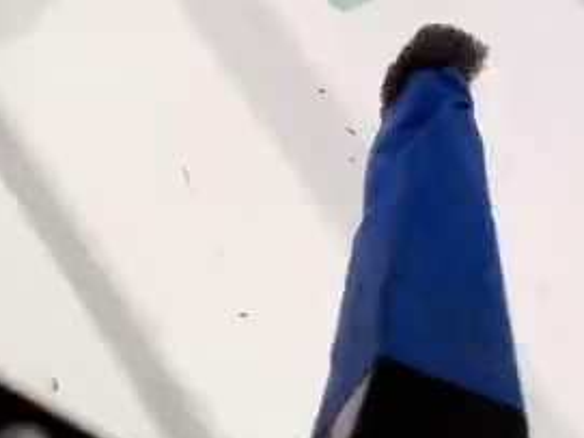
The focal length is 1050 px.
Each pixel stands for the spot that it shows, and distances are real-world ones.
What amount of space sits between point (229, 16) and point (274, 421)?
158mm

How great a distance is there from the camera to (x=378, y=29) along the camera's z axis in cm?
26.0

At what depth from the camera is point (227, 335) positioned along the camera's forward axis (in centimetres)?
37.6

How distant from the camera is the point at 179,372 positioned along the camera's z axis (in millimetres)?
408

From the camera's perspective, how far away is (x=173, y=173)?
347mm

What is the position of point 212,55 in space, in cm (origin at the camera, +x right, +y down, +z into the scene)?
(-2.3, -4.7, 30.5)

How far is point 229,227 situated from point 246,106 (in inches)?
1.99

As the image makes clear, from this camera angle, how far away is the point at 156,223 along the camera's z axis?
369 millimetres

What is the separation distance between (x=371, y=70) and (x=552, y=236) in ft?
0.205

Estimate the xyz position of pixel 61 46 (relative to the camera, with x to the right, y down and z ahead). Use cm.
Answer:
(-7.5, -5.6, 35.0)

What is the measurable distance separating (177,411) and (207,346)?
4.9cm

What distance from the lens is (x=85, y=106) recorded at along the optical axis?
1.175 ft

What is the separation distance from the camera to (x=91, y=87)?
351mm

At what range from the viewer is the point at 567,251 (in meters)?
0.257

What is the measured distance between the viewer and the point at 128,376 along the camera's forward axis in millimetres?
435

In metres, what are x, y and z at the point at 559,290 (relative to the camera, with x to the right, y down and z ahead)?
(0.068, 0.018, 0.265)
